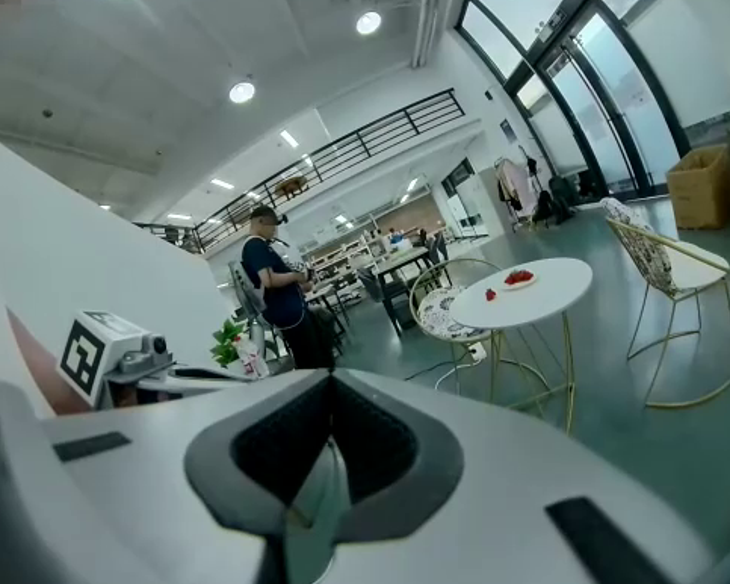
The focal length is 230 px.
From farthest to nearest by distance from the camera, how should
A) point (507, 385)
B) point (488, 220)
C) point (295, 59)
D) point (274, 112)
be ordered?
point (488, 220)
point (274, 112)
point (295, 59)
point (507, 385)

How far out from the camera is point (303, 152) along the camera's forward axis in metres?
4.84

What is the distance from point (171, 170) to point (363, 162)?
195.12 inches

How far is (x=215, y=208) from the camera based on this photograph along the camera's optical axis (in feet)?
17.61

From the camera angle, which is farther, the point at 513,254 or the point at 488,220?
the point at 488,220

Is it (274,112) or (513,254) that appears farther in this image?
(274,112)

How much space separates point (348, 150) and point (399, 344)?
176.76 inches

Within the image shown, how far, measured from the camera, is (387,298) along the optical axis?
2.54 metres

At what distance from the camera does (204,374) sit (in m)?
0.20

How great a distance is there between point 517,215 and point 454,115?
2741mm

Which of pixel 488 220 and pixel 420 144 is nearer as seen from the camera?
pixel 420 144

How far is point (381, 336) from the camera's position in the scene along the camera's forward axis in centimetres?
280.6

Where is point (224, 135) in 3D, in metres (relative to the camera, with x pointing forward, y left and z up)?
(4.014, 3.289, 3.678)

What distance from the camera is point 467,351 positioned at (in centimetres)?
161.7

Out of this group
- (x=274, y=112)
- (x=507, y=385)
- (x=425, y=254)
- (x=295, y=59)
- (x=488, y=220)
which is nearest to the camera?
(x=507, y=385)

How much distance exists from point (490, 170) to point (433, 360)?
486.0cm

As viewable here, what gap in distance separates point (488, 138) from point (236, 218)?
6.61m

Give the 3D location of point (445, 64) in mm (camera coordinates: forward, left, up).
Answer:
(3725, -2084, 5184)

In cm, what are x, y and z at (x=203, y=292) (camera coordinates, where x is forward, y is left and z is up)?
(316.5, 260.1, -7.3)

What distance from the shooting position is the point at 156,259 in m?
2.33

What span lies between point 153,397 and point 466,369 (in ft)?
5.42

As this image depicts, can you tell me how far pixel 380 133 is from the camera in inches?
178.74

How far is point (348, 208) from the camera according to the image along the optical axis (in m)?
5.36
